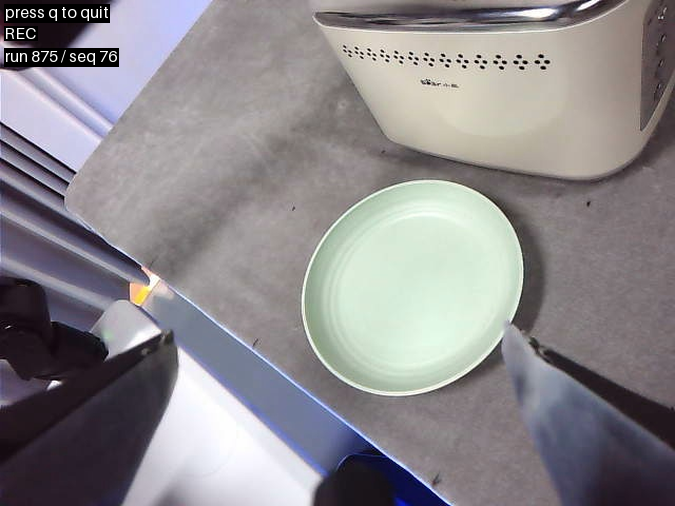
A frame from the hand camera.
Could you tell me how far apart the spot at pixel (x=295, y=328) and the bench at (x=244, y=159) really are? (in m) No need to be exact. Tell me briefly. Somewhere around 0.27 m.
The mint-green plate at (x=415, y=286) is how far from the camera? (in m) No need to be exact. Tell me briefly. About 0.42 m from the camera.
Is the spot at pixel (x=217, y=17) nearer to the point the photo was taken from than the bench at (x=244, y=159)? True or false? false
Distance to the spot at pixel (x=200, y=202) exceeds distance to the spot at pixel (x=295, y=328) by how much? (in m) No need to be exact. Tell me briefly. 0.16 m.
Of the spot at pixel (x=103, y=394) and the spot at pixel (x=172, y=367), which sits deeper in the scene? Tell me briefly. The spot at pixel (x=172, y=367), by depth.
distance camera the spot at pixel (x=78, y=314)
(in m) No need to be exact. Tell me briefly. Roughly 1.51 m from the viewpoint.
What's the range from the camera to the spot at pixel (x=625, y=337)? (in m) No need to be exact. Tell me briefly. The spot at pixel (x=625, y=337) sits about 0.33 m away.
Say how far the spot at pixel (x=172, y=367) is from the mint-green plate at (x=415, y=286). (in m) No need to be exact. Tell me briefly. roughly 0.31 m
